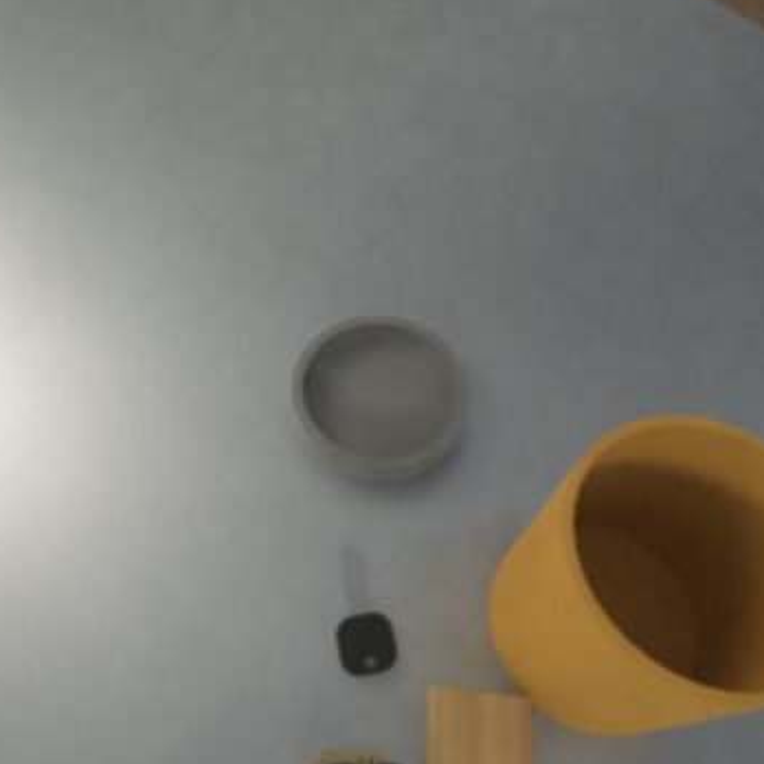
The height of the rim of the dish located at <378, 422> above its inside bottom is 11 mm.
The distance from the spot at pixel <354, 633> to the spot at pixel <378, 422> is 87 mm.
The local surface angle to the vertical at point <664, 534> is 0 degrees.
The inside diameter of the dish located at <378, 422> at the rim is 65 mm.
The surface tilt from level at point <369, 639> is 0 degrees.
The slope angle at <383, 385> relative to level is 0 degrees.
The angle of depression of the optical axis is 59 degrees.
